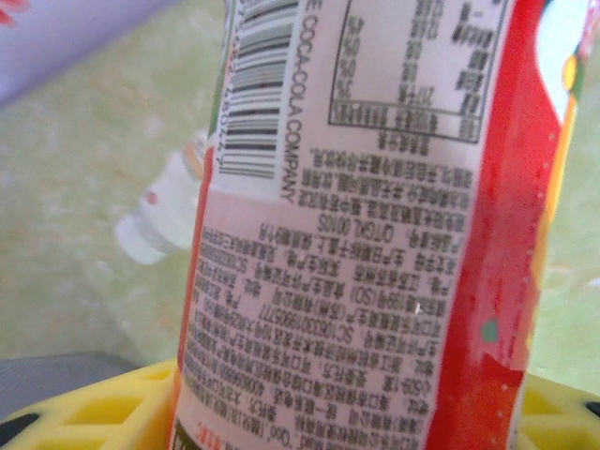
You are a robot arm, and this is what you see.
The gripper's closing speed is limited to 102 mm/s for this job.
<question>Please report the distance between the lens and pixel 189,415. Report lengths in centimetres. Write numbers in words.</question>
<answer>six centimetres</answer>
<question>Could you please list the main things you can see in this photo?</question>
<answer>Labelled bottle, gripper fingers, pale bottle-like object, greenish surface</answer>
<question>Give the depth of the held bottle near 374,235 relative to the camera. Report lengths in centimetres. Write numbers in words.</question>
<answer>five centimetres</answer>
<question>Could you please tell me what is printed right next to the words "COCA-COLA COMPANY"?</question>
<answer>A barcode</answer>
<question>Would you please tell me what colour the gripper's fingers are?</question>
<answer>The gripper's fingers are yellow.</answer>
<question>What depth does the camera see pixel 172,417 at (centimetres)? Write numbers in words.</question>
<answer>six centimetres</answer>
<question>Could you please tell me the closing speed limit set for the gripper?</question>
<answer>102 mm/s</answer>
